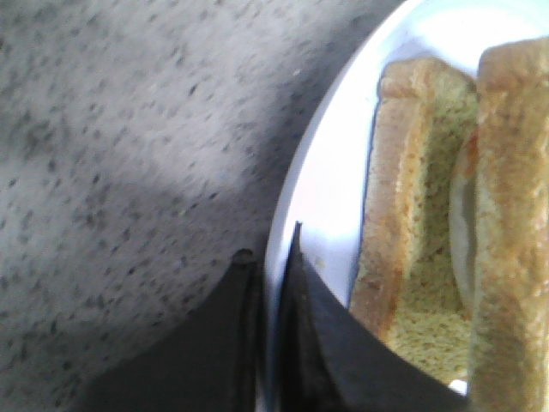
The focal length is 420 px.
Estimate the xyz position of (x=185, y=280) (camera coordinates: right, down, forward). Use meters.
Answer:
(-0.027, 0.029, 0.129)

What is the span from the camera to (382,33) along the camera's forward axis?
0.389 feet

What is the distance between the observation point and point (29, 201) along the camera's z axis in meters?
0.107

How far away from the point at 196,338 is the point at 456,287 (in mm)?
105

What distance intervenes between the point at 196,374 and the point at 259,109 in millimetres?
92

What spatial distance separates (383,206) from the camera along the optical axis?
139mm

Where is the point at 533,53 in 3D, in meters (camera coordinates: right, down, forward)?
(0.064, -0.033, 0.104)

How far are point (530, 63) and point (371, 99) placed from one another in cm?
5.2

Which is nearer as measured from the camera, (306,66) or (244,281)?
(244,281)

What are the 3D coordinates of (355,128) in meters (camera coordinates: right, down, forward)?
(0.028, -0.020, 0.144)

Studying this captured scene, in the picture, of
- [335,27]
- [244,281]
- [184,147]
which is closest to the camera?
[244,281]

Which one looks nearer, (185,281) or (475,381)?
(475,381)

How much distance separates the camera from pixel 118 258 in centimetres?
11.9

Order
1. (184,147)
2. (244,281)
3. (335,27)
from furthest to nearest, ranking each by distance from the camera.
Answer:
(335,27), (184,147), (244,281)

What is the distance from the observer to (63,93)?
0.109 metres

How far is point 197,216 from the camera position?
0.129 metres

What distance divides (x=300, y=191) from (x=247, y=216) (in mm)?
32

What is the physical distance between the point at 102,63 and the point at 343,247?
9.6 cm

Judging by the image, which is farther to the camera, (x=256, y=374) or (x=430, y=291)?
(x=430, y=291)

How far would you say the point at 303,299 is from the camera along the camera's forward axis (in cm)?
9.1

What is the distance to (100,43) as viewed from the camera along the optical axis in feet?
0.369

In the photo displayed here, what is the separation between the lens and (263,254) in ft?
0.464

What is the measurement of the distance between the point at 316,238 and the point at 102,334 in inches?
2.77
